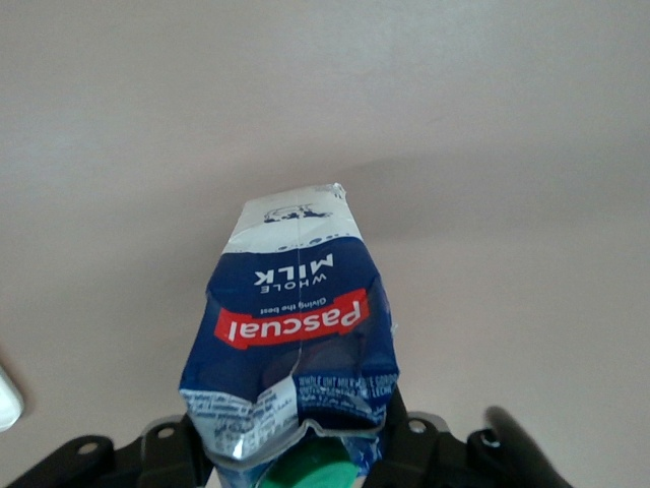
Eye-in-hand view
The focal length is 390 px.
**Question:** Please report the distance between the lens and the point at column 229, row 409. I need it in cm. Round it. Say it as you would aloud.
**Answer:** Eleven centimetres.

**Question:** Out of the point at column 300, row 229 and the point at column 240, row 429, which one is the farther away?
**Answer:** The point at column 300, row 229.

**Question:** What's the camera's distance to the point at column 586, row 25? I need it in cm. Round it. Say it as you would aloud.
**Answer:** Thirty-one centimetres.

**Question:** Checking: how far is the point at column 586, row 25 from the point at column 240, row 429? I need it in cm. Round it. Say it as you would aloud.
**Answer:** Thirty-eight centimetres.

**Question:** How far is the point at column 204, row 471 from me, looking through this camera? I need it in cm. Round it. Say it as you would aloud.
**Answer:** Twelve centimetres.

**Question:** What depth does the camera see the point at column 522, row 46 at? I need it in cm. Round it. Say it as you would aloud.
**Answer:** Thirty-two centimetres.

